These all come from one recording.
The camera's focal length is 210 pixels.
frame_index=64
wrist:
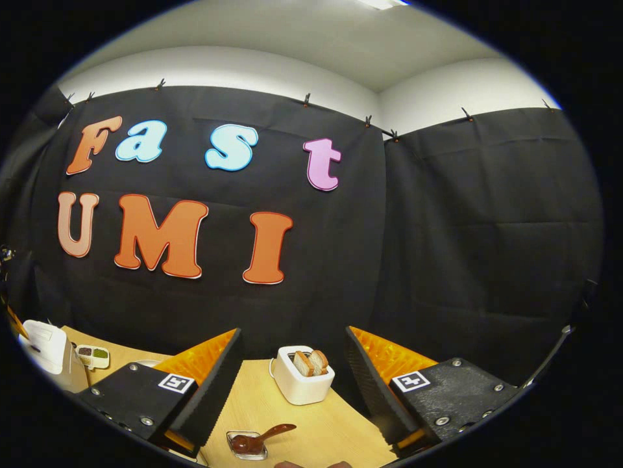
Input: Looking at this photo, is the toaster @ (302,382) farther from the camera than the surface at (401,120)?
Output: no
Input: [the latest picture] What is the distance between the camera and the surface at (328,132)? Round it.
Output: The depth is 94 centimetres.
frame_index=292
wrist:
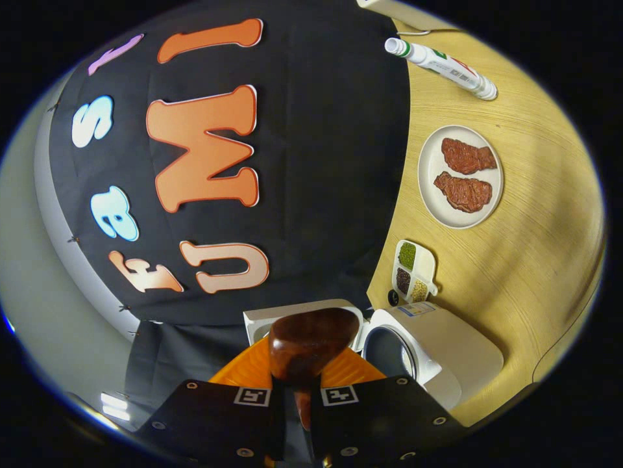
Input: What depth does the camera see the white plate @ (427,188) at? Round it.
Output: Close to 40 centimetres.
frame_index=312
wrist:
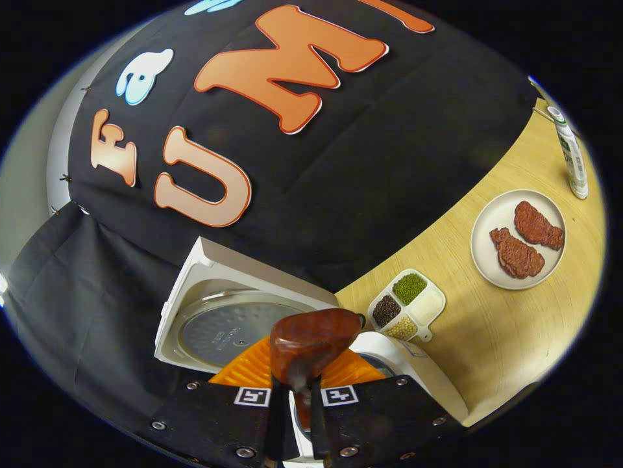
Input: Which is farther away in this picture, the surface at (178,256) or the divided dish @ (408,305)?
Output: The surface at (178,256) is further.
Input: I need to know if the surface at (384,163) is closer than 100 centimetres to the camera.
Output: yes
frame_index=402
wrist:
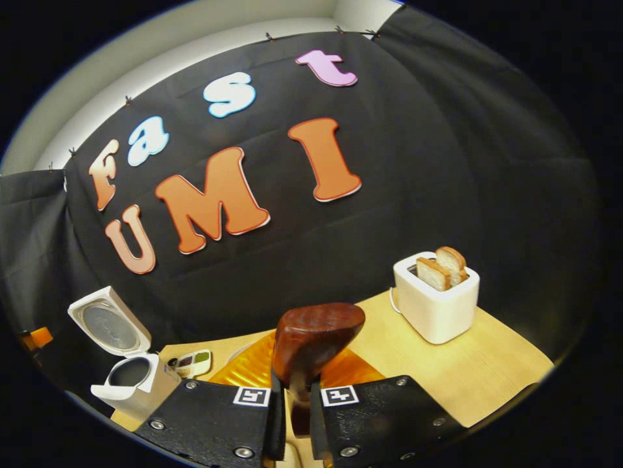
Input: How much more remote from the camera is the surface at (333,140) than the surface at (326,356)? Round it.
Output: I'd say 57 centimetres.
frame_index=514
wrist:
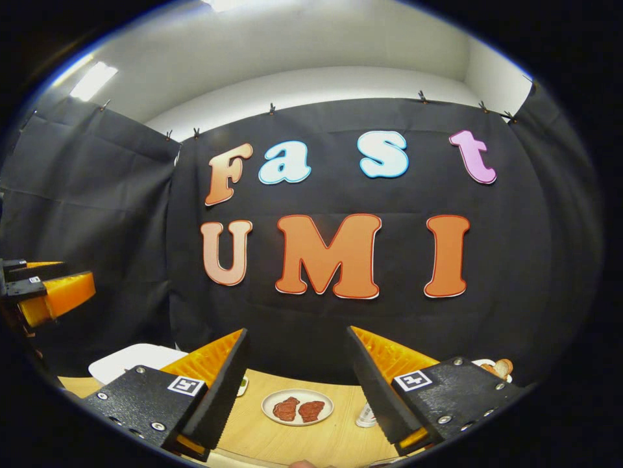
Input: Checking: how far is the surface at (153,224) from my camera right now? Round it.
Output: It's about 91 centimetres away.
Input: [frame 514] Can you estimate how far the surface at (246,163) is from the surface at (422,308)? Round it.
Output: roughly 100 centimetres
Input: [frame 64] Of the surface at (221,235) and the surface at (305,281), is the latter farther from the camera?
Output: yes
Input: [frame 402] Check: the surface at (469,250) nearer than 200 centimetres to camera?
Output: yes
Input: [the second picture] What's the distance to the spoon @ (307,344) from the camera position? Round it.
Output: Around 7 centimetres.
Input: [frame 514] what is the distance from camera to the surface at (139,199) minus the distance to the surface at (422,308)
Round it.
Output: Close to 21 centimetres.
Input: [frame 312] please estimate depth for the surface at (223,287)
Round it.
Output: Close to 17 centimetres.
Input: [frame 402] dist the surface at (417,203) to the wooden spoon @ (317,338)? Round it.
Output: approx 76 centimetres
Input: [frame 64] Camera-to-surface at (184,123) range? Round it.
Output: Looks like 63 centimetres.
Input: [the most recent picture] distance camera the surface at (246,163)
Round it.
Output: Maybe 89 centimetres.
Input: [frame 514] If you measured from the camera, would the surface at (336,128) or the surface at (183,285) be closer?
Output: Closer: the surface at (336,128)
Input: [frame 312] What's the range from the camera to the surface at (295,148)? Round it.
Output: It's roughly 44 centimetres from the lens.
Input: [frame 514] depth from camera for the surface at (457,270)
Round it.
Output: 59 centimetres from the camera.
